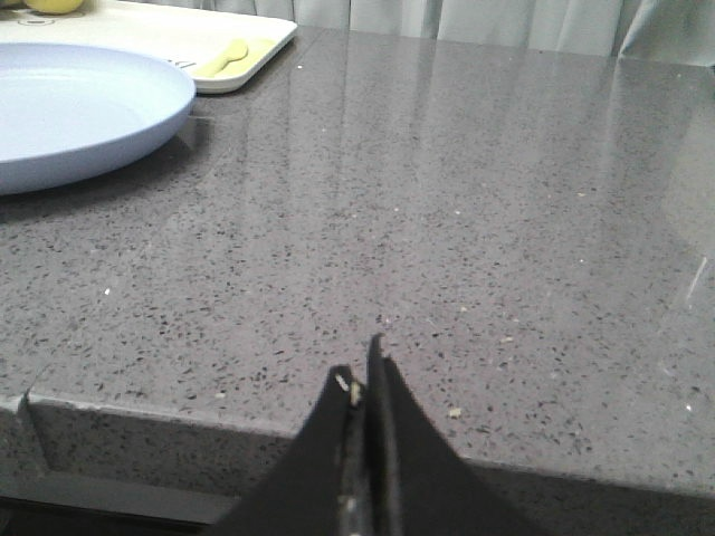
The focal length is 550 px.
**If I'm the end effector, what's the offset to the pale blue plate at x=85, y=111 from my fingertips? Tell me briefly.**
Move the gripper 0.190 m left, 0.030 m up and 0.293 m forward.

